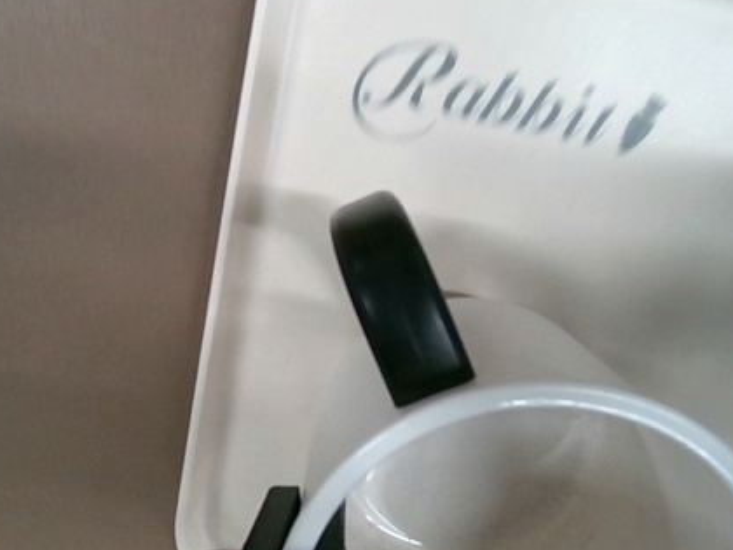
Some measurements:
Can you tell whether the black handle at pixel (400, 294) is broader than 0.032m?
No
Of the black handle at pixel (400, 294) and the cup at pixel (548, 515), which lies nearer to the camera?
The black handle
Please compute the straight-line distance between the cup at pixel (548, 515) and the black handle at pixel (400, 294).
About 0.11m
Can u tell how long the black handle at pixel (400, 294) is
About 0.04m
